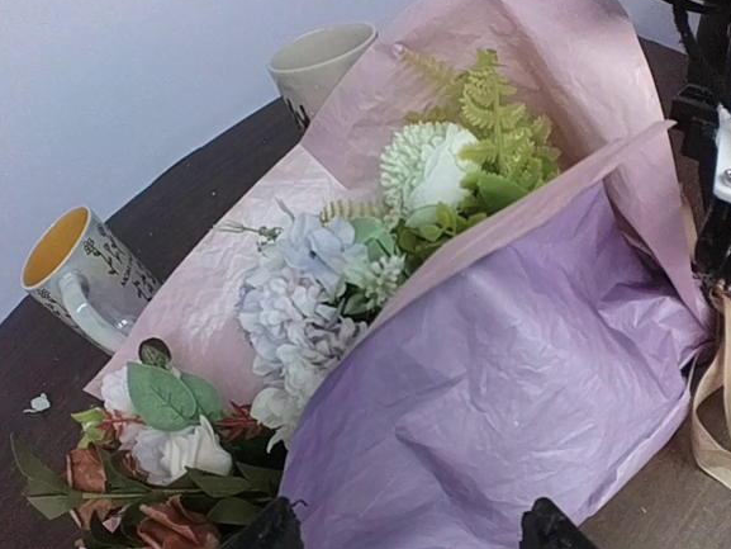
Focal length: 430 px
In an upside-down mirrored copy of this picture, flipped only top to bottom, which half holds the cream mug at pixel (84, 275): right or left? left
Reading the photo left to right like a line of English text, do you come to the cream mug before or after the photo's centre? before
